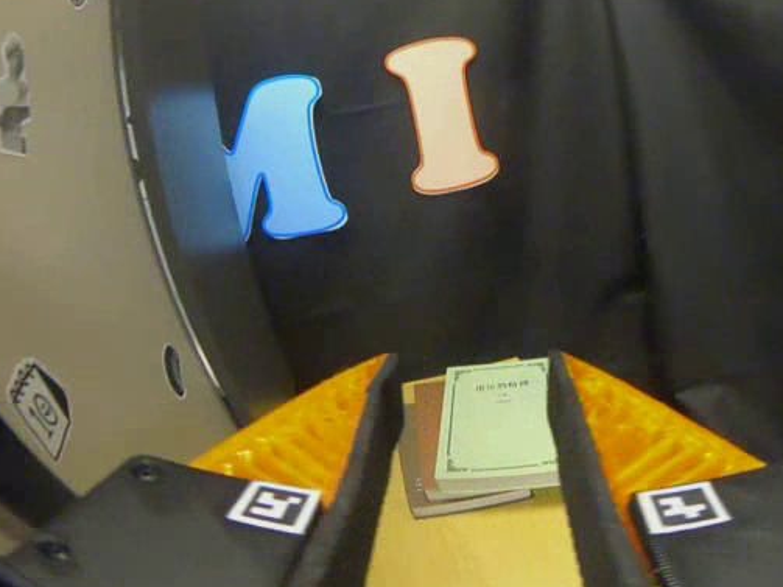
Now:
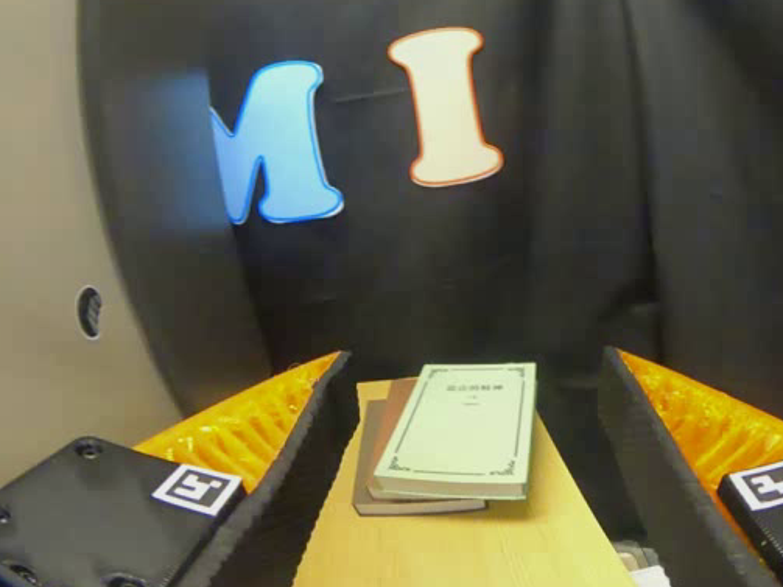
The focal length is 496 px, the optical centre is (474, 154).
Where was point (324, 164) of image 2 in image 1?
[326, 177]
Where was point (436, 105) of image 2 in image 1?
[433, 114]
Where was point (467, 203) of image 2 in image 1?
[465, 208]
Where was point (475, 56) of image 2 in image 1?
[469, 66]
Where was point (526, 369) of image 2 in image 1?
[545, 364]
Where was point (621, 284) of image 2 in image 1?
[613, 279]
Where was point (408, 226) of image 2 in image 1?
[410, 234]
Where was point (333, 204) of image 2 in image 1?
[338, 217]
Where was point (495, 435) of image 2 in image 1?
[534, 427]
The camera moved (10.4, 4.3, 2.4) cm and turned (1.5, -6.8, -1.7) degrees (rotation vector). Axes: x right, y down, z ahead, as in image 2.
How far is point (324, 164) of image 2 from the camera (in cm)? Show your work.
In image 1: (326, 177)
Lens distortion: small
Without the rotation = (326, 177) rotated by (-1.5, 6.8, 1.7) degrees = (387, 186)
Parallax in x = 387 - 324 = 63 px
Pixels from centre = 387 - 474 = -87 px
Depth = (focal length · move right - pixels from centre · move ahead) / parallax = (496 · 10.4 - (-87) · 2.4) / 63 = (5158.4 - (-208.8)) / 63 = 5367.2 / 63 = 85.2 cm
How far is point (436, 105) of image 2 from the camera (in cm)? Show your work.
In image 1: (433, 114)
Lens distortion: small
Without the rotation = (433, 114) rotated by (-1.5, 6.8, 1.7) degrees = (493, 127)
Parallax in x = 493 - 436 = 57 px
Pixels from centre = 493 - 474 = 19 px
Depth = (focal length · move right - pixels from centre · move ahead) / parallax = (496 · 10.4 - 19 · 2.4) / 57 = (5158.4 - 45.6) / 57 = 5112.8 / 57 = 89.7 cm
